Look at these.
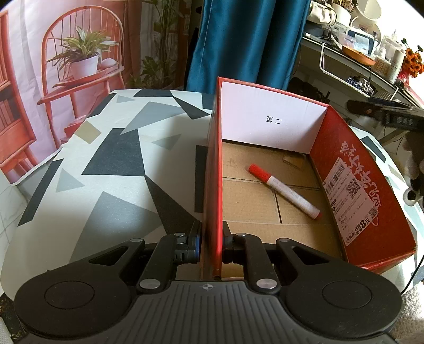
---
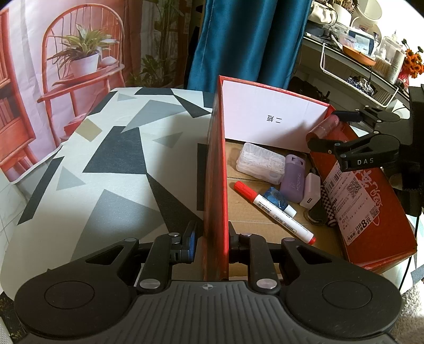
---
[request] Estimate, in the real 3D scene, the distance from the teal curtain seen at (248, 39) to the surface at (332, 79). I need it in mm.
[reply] 923
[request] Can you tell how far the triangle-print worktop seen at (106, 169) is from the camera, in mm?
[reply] 288
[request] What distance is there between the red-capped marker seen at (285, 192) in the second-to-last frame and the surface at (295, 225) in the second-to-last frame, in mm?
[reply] 55
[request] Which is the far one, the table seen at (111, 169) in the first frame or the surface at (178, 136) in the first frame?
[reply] surface at (178, 136) in the first frame
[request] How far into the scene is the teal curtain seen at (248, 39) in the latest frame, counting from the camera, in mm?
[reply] 428
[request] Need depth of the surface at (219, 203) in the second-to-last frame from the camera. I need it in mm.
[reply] 122
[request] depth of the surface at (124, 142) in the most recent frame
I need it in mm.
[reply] 338
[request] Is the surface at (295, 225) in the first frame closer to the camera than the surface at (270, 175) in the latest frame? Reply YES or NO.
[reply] YES
